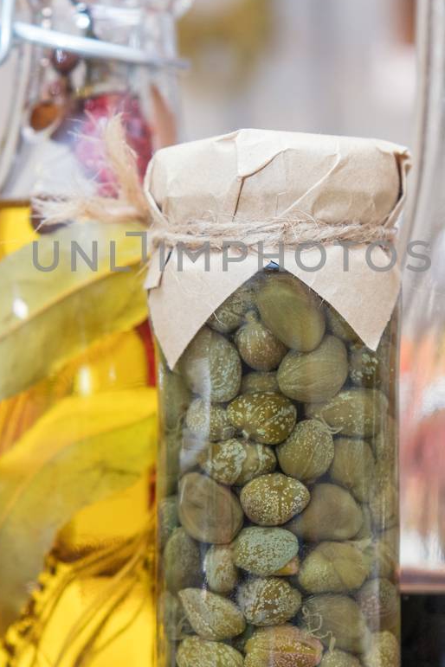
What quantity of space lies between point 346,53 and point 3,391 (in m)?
0.80

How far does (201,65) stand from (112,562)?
816 mm

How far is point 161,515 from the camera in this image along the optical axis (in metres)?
0.32

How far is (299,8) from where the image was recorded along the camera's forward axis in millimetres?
1127

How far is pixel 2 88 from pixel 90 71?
2.95 ft

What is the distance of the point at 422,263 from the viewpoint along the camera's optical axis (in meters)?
0.37

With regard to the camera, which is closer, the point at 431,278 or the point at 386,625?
the point at 386,625

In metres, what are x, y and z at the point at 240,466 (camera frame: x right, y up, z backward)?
(0.00, -0.03, -0.30)

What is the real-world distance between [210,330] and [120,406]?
2.9 inches

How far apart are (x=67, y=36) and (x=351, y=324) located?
13 centimetres

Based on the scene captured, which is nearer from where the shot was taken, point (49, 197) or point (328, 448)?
point (328, 448)

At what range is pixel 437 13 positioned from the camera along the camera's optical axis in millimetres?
377

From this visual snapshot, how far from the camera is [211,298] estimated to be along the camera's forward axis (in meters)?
0.30

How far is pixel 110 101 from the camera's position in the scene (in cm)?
40

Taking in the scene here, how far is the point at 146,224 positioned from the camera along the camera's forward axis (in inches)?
14.7

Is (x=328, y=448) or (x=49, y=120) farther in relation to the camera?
(x=49, y=120)

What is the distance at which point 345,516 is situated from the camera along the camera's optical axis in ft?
0.98

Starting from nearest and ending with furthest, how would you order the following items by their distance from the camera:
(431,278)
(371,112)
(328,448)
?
(328,448)
(431,278)
(371,112)

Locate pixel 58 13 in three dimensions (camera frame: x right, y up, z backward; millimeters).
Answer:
(-46, 90, -401)

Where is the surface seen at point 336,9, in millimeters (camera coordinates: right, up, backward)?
(89, 254, -1116)

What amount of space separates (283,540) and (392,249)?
68 mm

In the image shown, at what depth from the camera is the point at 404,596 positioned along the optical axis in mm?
348

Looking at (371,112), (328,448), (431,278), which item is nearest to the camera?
(328,448)
